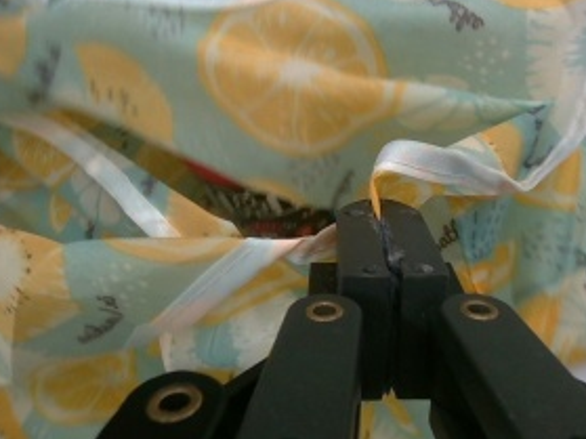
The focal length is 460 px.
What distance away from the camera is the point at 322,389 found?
0.06 metres

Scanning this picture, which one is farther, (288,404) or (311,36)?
(311,36)

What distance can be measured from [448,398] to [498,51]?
117 millimetres

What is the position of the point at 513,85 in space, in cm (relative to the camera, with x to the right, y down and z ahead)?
(7.3, -4.5, 14.3)

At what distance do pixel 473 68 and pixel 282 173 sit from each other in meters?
0.07

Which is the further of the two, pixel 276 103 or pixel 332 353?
pixel 276 103

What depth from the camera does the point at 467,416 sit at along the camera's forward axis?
65 mm

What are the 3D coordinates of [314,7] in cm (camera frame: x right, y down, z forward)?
(0.7, -6.7, 14.5)

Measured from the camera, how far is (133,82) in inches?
5.67

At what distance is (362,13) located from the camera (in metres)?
0.14

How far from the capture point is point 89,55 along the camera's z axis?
0.15 m

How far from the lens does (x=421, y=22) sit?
0.14m

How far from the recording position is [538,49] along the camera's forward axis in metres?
0.14

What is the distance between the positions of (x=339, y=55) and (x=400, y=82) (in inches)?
0.87

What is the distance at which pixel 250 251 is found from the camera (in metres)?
0.12

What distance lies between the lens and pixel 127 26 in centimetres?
14.2

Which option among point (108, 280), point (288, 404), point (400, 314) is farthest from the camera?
point (108, 280)

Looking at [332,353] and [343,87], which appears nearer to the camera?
[332,353]

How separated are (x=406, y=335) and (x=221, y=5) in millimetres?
108

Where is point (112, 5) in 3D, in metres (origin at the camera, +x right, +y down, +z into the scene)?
(-0.053, -0.064, 0.143)

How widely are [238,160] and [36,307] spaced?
0.07m

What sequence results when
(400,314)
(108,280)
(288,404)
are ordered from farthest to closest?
1. (108,280)
2. (400,314)
3. (288,404)

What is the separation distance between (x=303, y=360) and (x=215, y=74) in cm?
10.0
